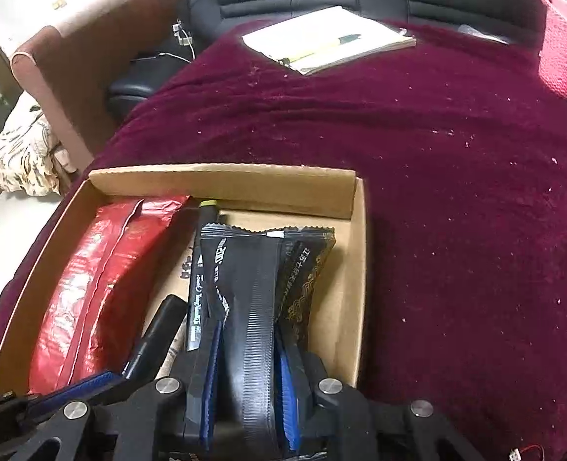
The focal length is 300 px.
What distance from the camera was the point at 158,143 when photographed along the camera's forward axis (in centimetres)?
26.6

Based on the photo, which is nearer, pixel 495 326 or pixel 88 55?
pixel 495 326

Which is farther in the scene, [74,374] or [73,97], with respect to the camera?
[73,97]

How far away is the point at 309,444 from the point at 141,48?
59.62 inches

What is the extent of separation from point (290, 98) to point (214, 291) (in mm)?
223

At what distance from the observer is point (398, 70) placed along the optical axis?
29.2cm

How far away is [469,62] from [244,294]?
1.349ft

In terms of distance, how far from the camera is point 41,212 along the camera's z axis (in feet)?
4.846

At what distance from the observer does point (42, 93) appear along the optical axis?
30.49 inches

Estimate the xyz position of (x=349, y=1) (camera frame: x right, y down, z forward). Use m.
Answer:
(0.299, -0.915, 0.941)

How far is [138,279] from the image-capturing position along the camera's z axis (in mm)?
156

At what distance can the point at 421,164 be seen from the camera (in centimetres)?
20.8

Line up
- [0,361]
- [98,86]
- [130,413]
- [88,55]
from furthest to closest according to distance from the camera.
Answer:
[98,86] → [88,55] → [0,361] → [130,413]

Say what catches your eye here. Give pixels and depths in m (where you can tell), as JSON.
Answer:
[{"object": "pink-sleeved bottle", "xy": [565, 46]}, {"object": "black snack packet", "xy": [254, 283], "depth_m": 0.113}, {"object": "pen", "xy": [349, 38], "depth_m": 0.340}, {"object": "dark red tablecloth", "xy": [471, 185], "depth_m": 0.191}]

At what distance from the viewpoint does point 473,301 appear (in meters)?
0.146

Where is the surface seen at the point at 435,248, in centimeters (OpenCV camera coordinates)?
(9.4, 1.0, 16.9)

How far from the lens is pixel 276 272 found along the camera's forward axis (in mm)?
116

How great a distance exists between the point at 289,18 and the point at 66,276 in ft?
1.600
